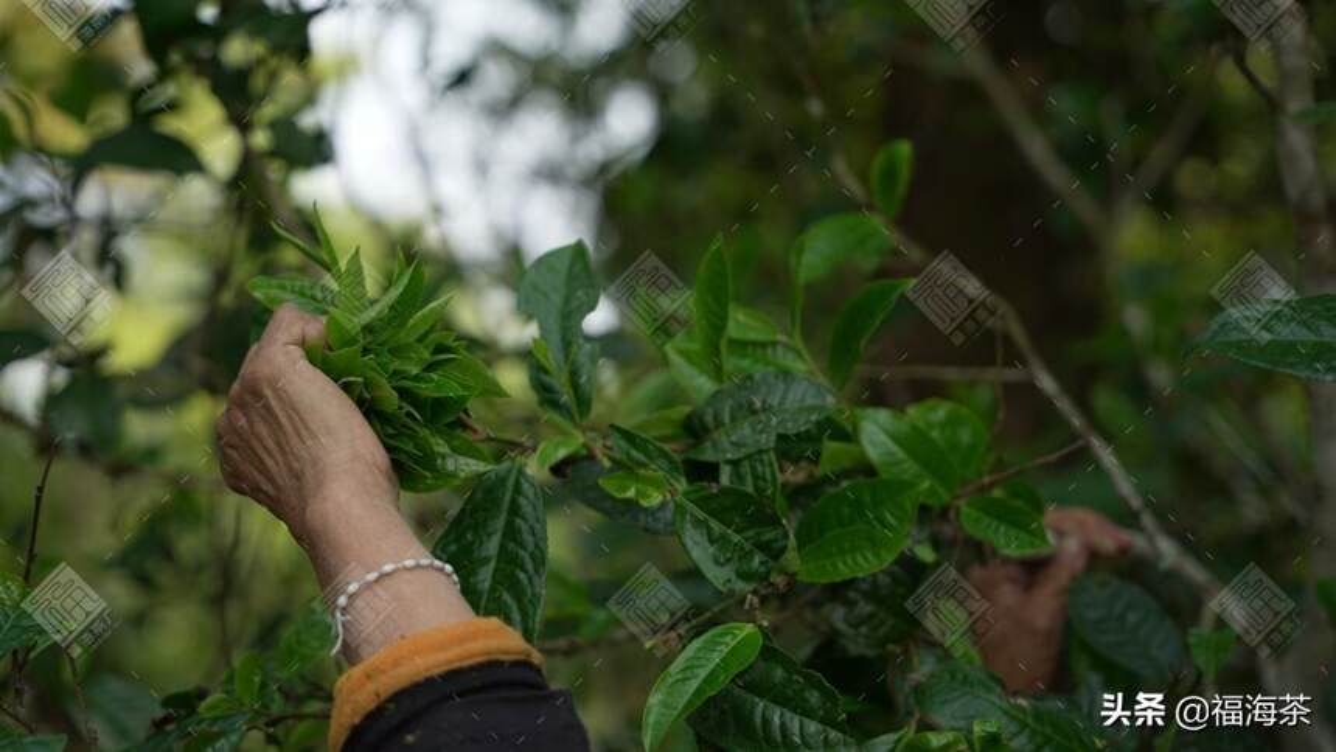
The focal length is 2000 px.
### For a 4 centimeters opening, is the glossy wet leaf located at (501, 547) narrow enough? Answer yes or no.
no

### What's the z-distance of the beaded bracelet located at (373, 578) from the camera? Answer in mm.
963 millimeters from the camera.

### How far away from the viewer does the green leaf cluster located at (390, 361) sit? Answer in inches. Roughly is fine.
The camera is 41 inches from the green leaf cluster located at (390, 361).

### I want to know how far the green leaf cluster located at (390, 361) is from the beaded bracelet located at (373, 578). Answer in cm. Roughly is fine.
12 centimeters or so.

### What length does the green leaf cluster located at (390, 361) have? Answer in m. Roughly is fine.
around 0.16 meters

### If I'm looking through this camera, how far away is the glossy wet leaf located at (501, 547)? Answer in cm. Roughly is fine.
Its depth is about 105 centimeters.

